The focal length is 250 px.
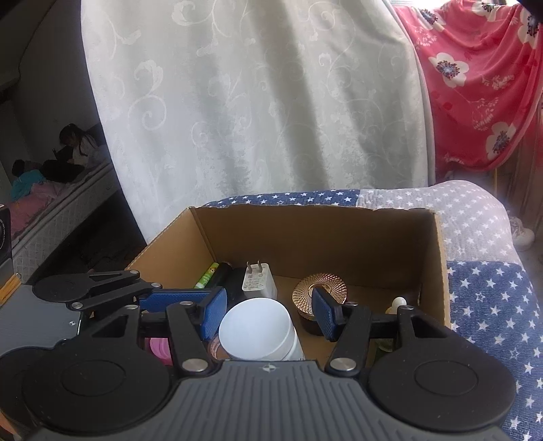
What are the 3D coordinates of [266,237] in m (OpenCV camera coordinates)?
(-0.005, 0.008, 0.303)

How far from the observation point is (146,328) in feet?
0.262

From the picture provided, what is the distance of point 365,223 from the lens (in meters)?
0.233

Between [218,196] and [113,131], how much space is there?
0.336m

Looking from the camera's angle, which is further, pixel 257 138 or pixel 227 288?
pixel 257 138

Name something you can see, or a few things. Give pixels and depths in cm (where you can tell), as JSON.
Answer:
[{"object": "pale curtain", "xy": [255, 101]}, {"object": "brown box", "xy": [339, 237], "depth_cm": 25.7}, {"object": "green battery", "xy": [207, 275], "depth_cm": 34.7}, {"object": "gold lid", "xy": [305, 288], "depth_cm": 25.0}, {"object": "white plug", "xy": [256, 279], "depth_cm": 27.4}, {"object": "white lid", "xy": [256, 325], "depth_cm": 15.8}]

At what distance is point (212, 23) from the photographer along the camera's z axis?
40.0 centimetres

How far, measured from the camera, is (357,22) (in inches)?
25.06

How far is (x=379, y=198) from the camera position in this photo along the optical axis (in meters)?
0.417

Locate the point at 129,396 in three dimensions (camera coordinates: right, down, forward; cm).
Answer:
(-3.0, 3.6, 4.0)

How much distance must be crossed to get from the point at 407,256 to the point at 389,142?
832 mm

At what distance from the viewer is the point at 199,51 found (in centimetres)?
42.5

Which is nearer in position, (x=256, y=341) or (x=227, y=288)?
(x=256, y=341)

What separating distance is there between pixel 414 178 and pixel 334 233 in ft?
2.984

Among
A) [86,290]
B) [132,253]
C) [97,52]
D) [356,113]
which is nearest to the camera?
[86,290]

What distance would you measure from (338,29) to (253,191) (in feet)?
2.234

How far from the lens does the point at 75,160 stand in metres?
1.859

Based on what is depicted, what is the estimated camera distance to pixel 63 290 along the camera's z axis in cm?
13.2
